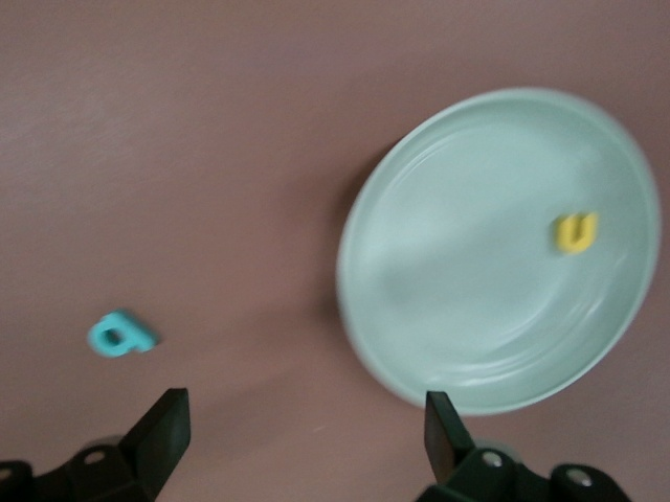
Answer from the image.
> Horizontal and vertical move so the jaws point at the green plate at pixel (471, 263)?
right 3.8 inches and up 1.6 inches
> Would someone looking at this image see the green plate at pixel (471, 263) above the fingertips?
yes
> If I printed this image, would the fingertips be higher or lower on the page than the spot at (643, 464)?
higher
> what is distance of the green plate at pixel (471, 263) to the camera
10.2 inches
